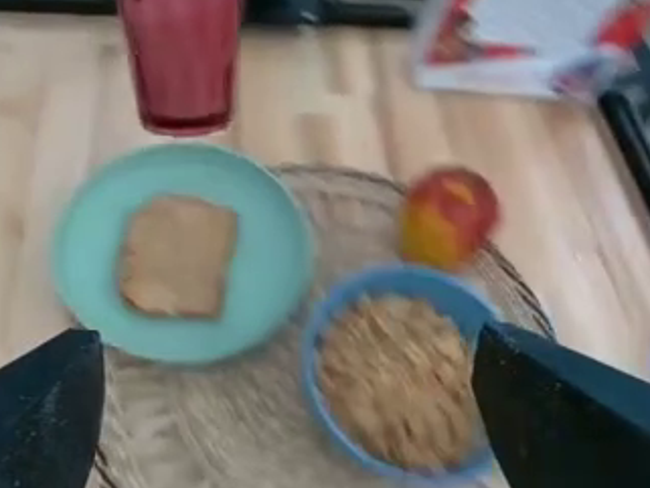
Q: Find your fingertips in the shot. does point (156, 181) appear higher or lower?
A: higher
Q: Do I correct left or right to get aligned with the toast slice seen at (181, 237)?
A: left
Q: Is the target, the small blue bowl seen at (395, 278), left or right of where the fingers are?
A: right
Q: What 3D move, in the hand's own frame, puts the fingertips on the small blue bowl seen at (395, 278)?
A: right by 10.3 cm, down by 14.4 cm and forward by 33.5 cm
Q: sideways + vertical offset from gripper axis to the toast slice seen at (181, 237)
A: left by 5.5 cm and down by 13.5 cm
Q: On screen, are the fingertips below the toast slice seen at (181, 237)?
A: yes
